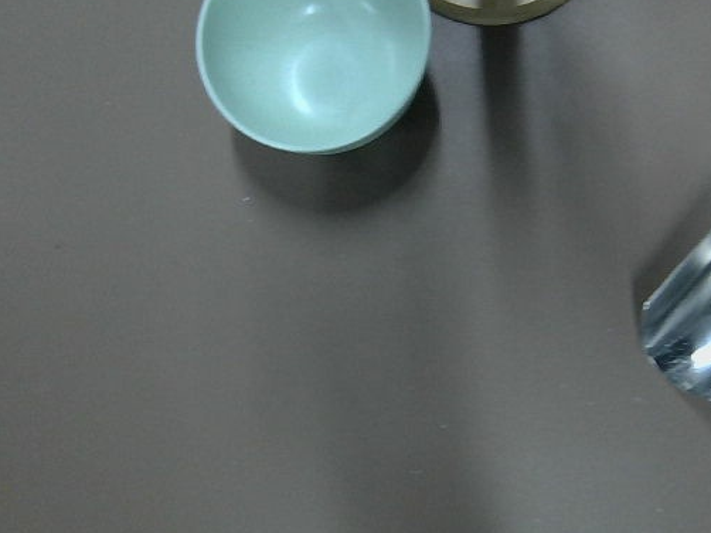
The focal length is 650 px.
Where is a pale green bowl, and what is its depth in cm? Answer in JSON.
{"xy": [315, 24], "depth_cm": 41.7}
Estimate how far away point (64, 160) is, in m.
0.438
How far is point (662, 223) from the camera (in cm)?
38.8
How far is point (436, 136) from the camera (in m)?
0.410
